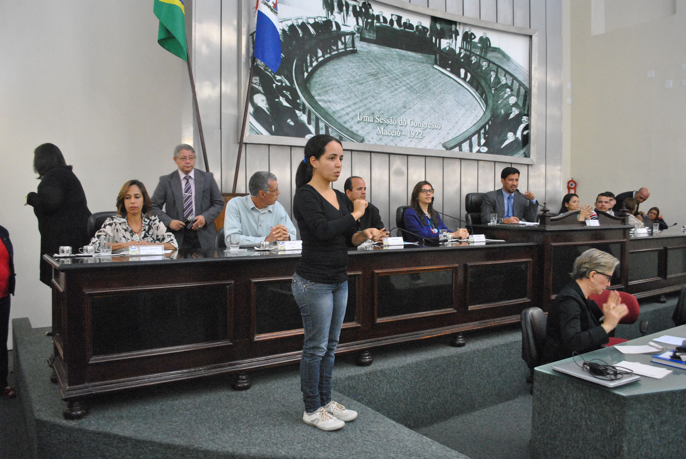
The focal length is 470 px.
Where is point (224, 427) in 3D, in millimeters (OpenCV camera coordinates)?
(-472, 787, 1864)

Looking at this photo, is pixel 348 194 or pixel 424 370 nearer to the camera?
pixel 424 370

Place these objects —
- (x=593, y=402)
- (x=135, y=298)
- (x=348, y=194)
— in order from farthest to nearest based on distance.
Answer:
(x=348, y=194) > (x=135, y=298) > (x=593, y=402)

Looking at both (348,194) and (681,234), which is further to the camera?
(681,234)

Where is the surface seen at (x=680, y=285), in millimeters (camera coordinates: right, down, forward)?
(3393, 566, 4707)

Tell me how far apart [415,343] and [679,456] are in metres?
1.46

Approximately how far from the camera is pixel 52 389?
2.21 m

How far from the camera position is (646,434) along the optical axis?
65.2 inches

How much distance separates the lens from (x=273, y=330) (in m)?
2.38

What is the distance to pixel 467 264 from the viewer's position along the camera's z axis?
3.09 meters

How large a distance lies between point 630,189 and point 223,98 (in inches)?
233

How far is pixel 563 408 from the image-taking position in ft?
5.92

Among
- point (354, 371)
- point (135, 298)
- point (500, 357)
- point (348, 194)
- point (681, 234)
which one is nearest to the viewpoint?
point (135, 298)

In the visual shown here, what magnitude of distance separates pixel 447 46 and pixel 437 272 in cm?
322

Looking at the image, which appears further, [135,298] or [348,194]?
[348,194]

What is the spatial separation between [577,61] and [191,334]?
7639mm

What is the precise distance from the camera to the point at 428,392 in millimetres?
2797

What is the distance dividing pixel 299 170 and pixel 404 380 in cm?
149

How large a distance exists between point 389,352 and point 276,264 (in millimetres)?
965

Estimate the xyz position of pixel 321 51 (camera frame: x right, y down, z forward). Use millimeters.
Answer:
(-204, -1655, 4359)

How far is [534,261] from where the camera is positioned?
3447 millimetres

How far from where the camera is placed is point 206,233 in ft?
11.3

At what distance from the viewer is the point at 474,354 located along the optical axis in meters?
2.98
